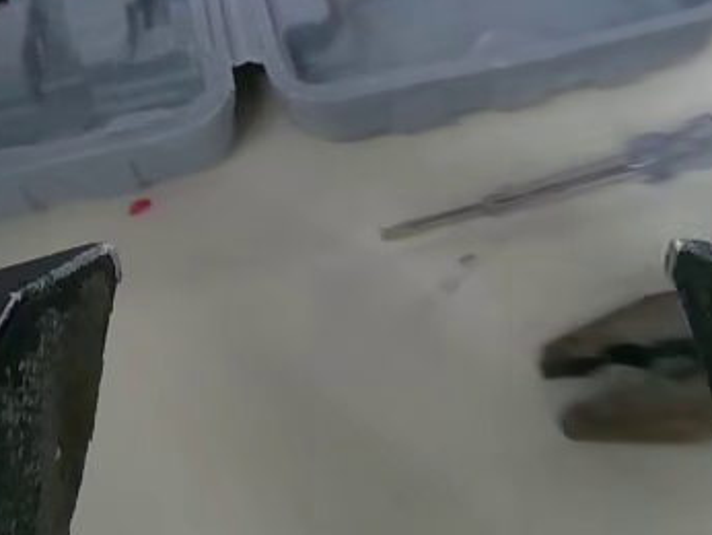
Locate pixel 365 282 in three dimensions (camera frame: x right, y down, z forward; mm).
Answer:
(2, 3, 184)

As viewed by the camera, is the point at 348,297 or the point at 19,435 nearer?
the point at 19,435

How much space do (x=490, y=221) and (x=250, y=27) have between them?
0.08 m

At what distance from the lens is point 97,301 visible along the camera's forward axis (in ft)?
0.30

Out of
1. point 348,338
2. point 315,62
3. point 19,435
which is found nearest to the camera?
point 19,435

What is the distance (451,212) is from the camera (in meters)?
0.19

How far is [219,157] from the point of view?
0.652 ft

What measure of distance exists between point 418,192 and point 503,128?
3.0 centimetres

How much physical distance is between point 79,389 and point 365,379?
3.61 inches

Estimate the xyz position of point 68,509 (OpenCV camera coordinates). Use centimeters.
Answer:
(-2.9, 2.4, 8.1)

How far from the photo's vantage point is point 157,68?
0.21 m

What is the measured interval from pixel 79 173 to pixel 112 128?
0.043 ft

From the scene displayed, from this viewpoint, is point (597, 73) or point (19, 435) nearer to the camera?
point (19, 435)

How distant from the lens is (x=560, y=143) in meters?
0.20

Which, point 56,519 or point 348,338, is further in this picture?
point 348,338

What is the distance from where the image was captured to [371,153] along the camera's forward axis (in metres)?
0.20

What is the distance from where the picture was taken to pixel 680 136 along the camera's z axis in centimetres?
20.1

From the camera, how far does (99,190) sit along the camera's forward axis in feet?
0.62

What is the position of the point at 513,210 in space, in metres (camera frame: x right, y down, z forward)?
(0.037, -0.014, 0.193)

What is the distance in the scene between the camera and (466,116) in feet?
0.69

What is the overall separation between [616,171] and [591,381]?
5.8 centimetres

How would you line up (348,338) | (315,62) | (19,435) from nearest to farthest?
(19,435) < (348,338) < (315,62)

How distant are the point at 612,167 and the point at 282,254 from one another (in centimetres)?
8.3
